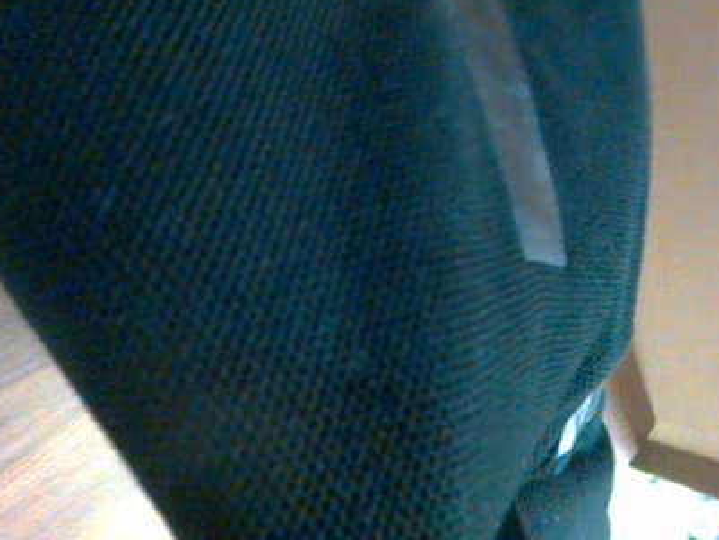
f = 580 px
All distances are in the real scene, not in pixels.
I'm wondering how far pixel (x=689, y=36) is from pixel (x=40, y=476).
15.8 inches.
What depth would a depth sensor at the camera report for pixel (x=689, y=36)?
13.2 inches.
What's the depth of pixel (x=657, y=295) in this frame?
17.9 inches.
